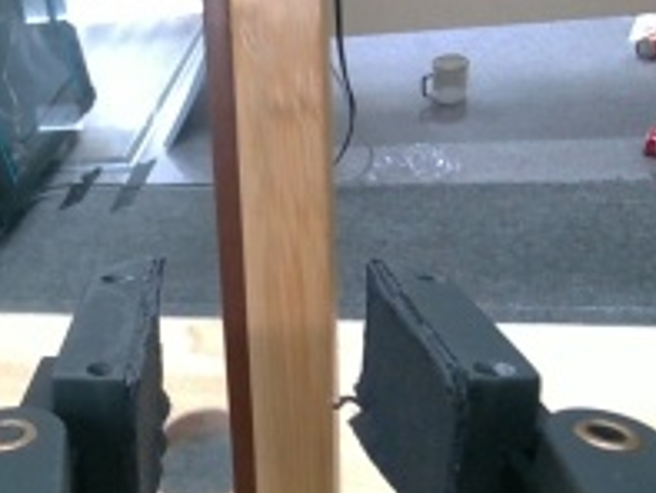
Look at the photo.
**What is the depth value of the spot at (447, 241) in feet? Use a full sentence.**
In this image, the depth of the spot at (447, 241) is roughly 4.9 feet.

**I'm trying to figure out if the spot at (521, 61) or the spot at (464, 248) is closer to the camera. Which? Use a full sentence.**
Of the spot at (521, 61) and the spot at (464, 248), the shallower in depth is the spot at (464, 248).

**Camera-to-spot at (647, 168) range in feet? Use a full sentence.**
Seen from the camera, the spot at (647, 168) lies at a depth of 5.3 feet.

**depth from camera for the spot at (631, 238)
Answer in feet. Use a full sentence.**
From the viewpoint of this photo, the spot at (631, 238) is 4.7 feet away.

**How far into the scene is the spot at (517, 111), counting from the camera in feet? Use a full sentence.**
The spot at (517, 111) lies at roughly 6.0 feet from the camera.

**Estimate depth: the spot at (594, 178). Answer in feet. Use a full sentence.**
The estimated depth of the spot at (594, 178) from the camera is 5.3 feet.

**Tell me the distance between the spot at (464, 248) and the spot at (647, 168). Answer in feet. Use a full sentence.**
Between the spot at (464, 248) and the spot at (647, 168), the distance is 1.5 feet.

**distance from the spot at (631, 238) to the spot at (447, 241) in feet? Use a full sentence.**
Going straight from the spot at (631, 238) to the spot at (447, 241) covers 1.1 feet.

